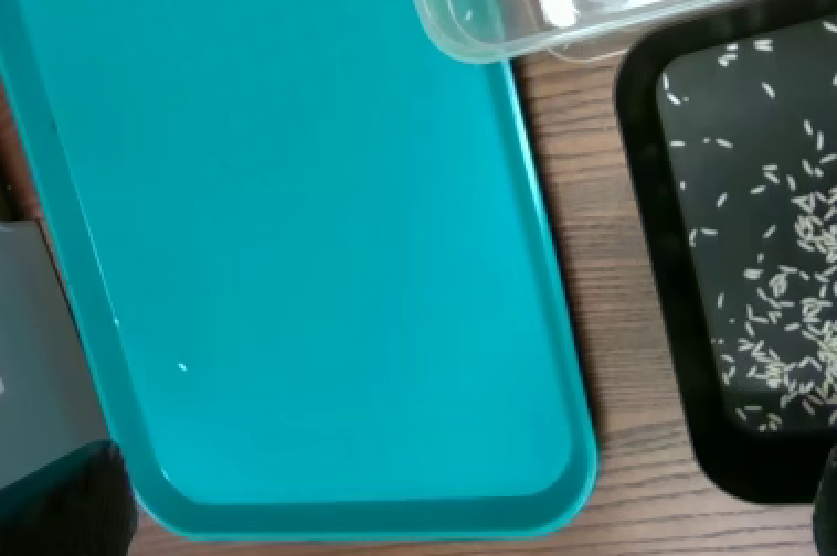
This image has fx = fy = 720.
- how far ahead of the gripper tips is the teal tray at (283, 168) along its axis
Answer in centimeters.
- ~27.7 centimeters
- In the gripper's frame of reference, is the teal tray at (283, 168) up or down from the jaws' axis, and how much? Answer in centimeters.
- Down by 5.9 centimeters
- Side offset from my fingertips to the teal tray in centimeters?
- Left by 9.9 centimeters
